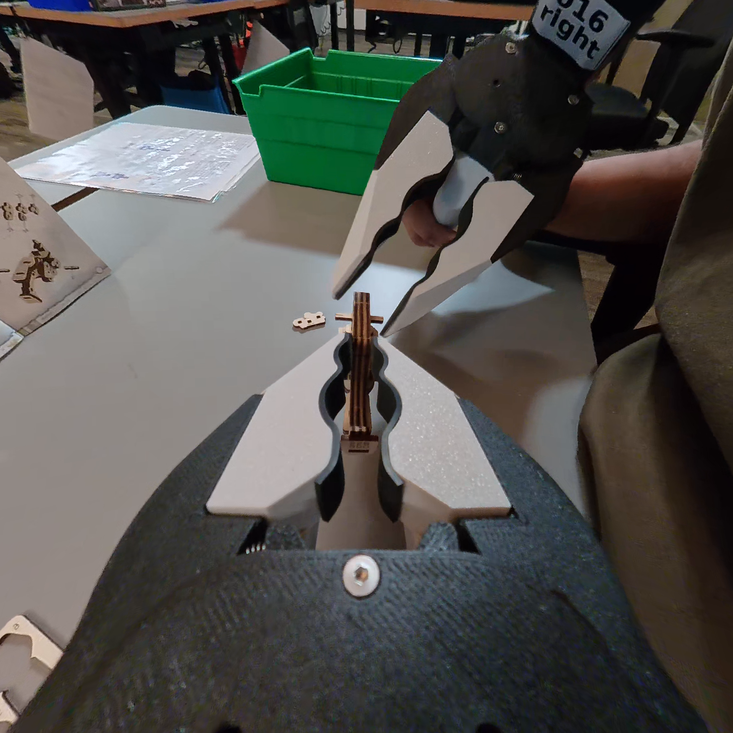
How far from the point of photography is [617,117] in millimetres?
1244

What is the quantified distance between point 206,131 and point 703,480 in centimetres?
72.2

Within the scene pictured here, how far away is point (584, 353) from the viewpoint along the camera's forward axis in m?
0.25

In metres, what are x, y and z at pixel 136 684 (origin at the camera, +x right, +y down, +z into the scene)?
(-0.030, 0.041, 0.040)

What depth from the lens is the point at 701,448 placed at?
0.15 metres

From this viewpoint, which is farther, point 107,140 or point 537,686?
point 107,140

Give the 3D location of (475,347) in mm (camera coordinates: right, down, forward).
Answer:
(89, -16, 251)

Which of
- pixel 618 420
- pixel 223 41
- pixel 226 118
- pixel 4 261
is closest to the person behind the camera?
pixel 618 420

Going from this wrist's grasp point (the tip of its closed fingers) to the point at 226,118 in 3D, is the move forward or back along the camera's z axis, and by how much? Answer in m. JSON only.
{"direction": "forward", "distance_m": 0.410}

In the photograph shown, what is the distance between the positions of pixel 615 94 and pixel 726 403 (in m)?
2.04

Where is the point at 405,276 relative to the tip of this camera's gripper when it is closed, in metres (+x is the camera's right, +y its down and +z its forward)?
(0.039, -0.074, 0.151)

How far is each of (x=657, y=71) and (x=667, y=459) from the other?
6.330 feet

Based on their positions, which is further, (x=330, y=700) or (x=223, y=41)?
(x=223, y=41)

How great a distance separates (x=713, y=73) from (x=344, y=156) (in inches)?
65.22

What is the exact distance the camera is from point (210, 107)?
2.27m

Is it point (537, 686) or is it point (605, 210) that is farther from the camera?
point (605, 210)

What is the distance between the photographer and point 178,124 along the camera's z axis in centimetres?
53.8

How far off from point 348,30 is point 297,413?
1.34 meters

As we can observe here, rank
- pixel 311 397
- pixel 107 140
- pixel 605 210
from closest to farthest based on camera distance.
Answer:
pixel 311 397
pixel 605 210
pixel 107 140

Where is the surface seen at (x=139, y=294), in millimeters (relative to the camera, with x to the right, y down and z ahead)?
(-204, -64, 277)

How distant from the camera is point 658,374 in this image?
0.652 feet

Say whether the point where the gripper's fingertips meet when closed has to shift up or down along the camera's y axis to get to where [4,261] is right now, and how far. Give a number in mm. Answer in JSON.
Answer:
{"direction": "up", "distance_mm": 64}

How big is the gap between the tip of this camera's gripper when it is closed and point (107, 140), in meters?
0.63

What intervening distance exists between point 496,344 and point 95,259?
0.36 metres

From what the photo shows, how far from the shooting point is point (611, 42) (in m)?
0.13

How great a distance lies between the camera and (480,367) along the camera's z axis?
238 mm

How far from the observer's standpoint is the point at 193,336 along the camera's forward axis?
25.0 cm
